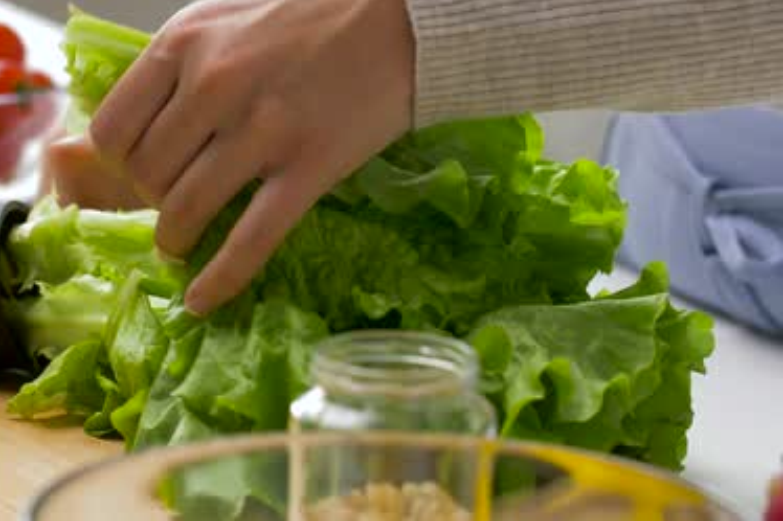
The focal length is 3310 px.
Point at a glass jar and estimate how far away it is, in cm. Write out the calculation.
Pixel: (388, 406)
Opposite edges: (289, 459), (478, 377)
Span in pixels = √((478 - 289)² + (459 - 377)²) = 206 px
Real span ≈ 6.1 cm
Depth = focal length × real span / span in pixels = 3310 × 6.1 / 206 = 98.0 cm
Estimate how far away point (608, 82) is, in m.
1.213
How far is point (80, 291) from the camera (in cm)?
125.8
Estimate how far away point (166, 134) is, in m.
1.177
